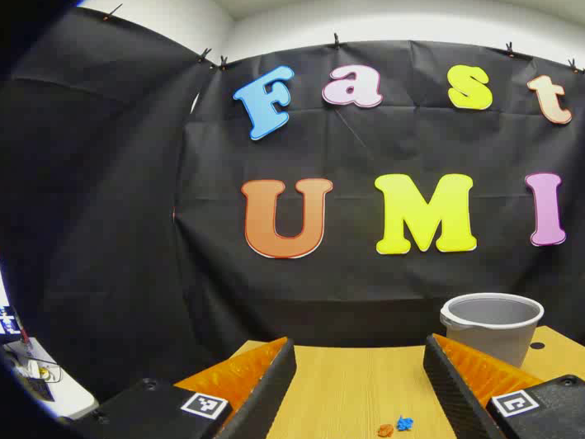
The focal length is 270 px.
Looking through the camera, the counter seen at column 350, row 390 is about 17.8 inches away.
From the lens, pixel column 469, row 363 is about 3.2 inches away.
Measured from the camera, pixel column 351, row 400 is 16.3 inches away.
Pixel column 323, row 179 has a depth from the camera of 28.9 inches.
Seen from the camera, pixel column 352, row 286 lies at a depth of 27.0 inches.
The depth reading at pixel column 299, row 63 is 31.7 inches.
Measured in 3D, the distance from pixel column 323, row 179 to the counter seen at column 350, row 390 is 24.6 inches.
